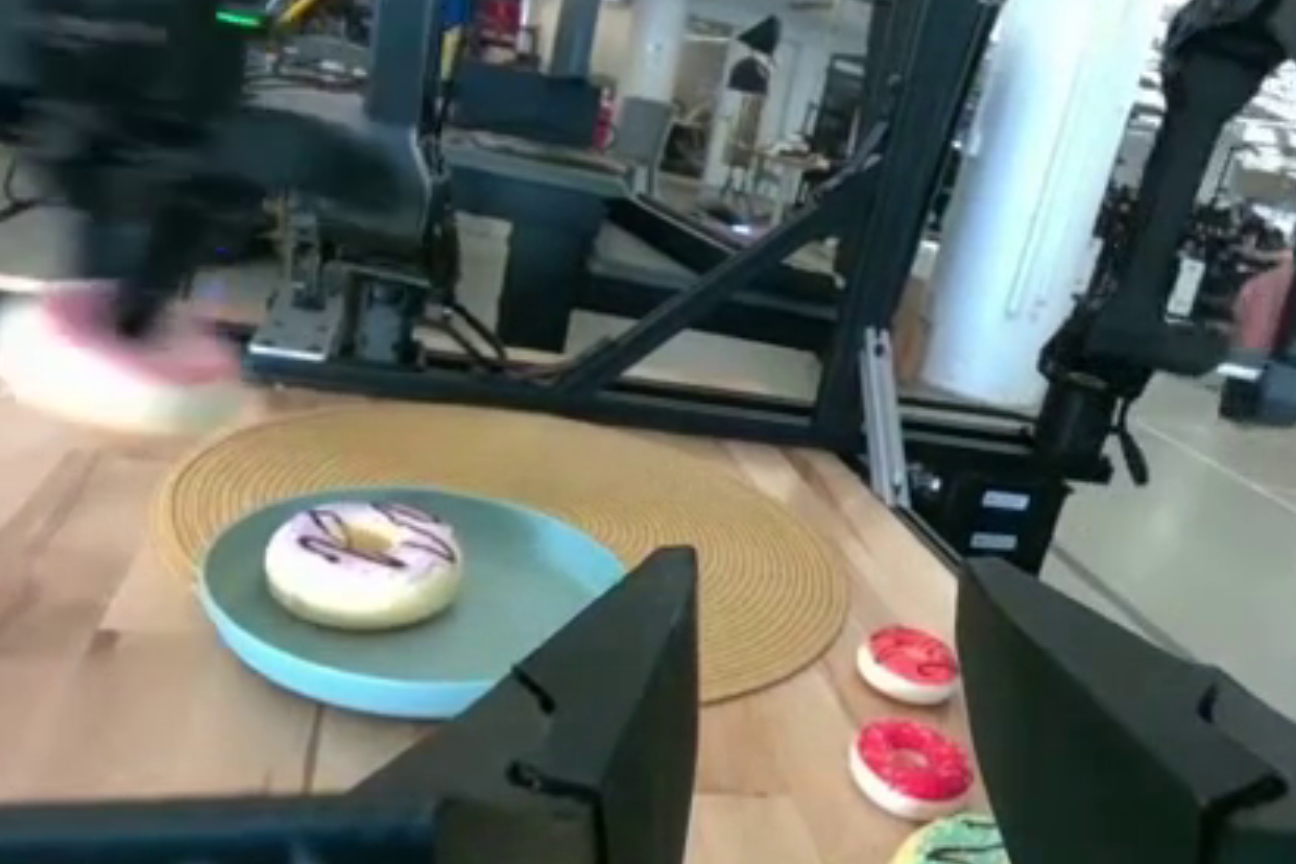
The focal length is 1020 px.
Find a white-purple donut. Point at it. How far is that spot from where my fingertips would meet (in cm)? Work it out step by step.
Where the fingertips would meet: at (845, 596), depth ≈ 11.0 cm
White-purple donut: at (361, 565), depth ≈ 36.0 cm
Forward = object depth − fingertip depth = 36.0 − 11.0 = 25.0 cm
Right of the fingertips ≈ -14.9 cm
Down from the fingertips ≈ 3.3 cm
Distance = √(forward² + right² + down²) = √(25.0² + (-14.9)² + 3.3²) = 29.3 cm
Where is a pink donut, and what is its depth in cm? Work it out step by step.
Location: (912, 768)
Opposite edges: (856, 743), (965, 797)
Size in the image = √((965 − 856)² + (797 − 743)²) = 122 px
Actual size ≈ 4.1 cm
Distance = focal length × actual size / size in the image = 1020 × 4.1 / 122 = 34.3 cm
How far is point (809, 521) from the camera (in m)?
0.52
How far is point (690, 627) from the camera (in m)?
0.09
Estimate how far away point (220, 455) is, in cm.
43.3
